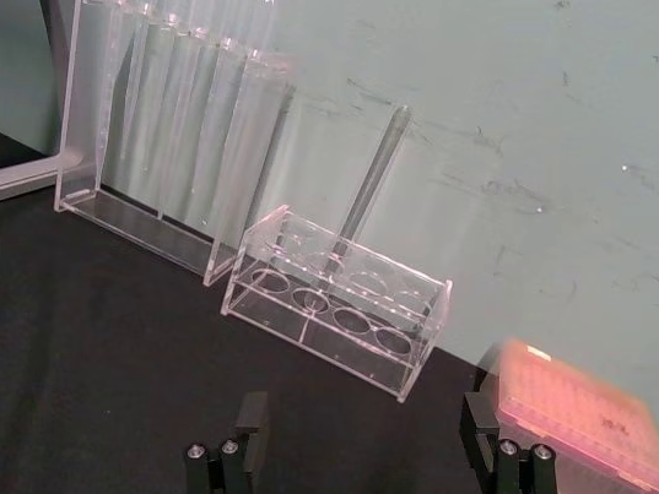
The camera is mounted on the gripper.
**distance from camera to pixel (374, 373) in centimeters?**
approx. 36.5 cm

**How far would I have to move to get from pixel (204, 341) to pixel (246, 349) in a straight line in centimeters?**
approx. 3.0 cm

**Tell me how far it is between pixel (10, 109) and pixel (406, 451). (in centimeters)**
approx. 49.8 cm

